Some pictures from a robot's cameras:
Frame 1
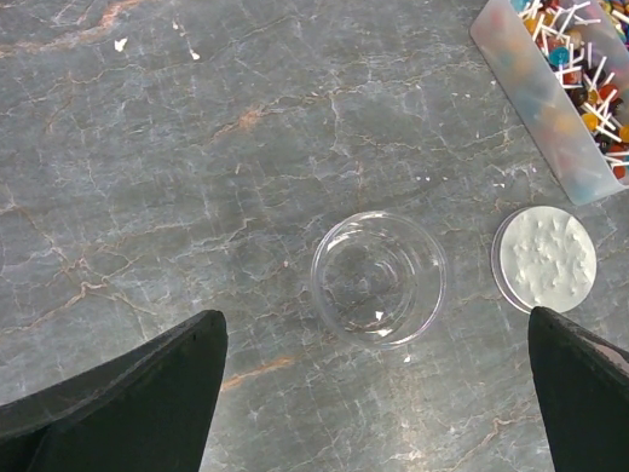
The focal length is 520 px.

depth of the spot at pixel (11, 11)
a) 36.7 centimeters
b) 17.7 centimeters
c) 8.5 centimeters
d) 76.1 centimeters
a
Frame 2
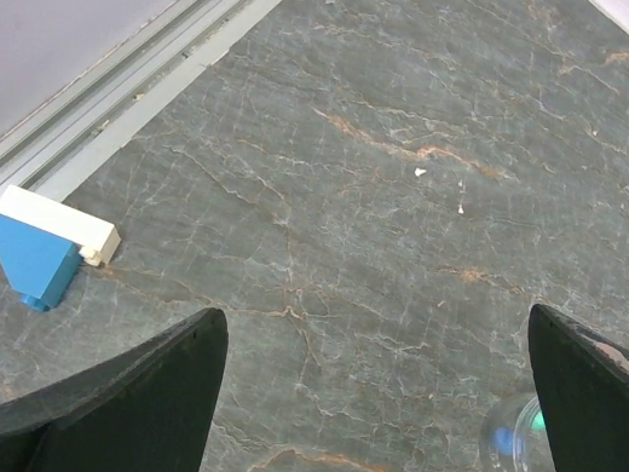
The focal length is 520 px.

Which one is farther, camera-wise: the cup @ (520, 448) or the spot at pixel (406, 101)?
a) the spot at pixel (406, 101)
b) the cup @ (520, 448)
a
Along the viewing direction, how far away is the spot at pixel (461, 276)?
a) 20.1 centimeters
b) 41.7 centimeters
b
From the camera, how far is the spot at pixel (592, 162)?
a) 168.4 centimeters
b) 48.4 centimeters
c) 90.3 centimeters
b
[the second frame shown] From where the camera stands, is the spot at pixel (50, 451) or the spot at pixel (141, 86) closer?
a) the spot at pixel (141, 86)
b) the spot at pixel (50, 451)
b
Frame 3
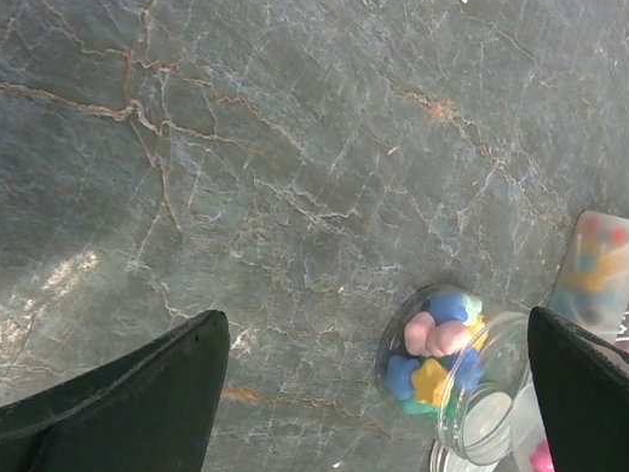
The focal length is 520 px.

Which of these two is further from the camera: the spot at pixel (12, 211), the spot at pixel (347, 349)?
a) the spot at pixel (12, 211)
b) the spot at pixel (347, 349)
b
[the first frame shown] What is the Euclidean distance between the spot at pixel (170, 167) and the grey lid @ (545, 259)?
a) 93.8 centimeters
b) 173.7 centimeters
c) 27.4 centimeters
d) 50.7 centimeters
c
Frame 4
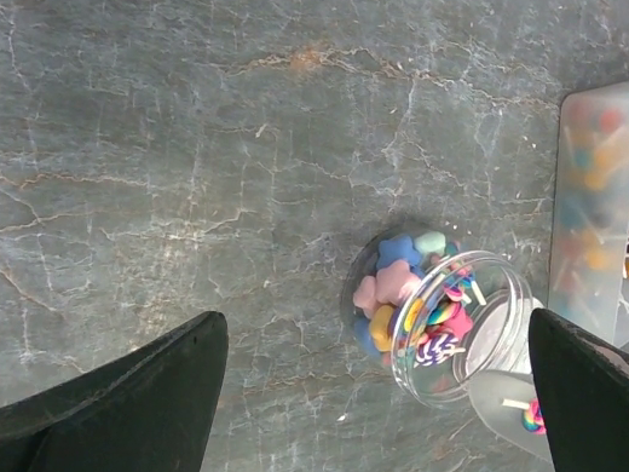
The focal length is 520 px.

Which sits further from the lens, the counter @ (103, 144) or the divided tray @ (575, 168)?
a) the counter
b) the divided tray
b
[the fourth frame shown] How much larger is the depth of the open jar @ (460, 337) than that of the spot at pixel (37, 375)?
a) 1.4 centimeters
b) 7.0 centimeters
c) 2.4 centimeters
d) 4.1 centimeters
b
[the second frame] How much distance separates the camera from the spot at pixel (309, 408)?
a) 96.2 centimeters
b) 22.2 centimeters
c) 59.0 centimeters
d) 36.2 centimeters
d
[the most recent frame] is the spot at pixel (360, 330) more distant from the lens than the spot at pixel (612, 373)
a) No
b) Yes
b
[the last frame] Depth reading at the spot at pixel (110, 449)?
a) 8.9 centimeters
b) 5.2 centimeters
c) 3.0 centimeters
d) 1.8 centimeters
a
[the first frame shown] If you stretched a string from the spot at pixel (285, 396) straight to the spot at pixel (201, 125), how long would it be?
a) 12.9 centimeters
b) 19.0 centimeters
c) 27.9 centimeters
b
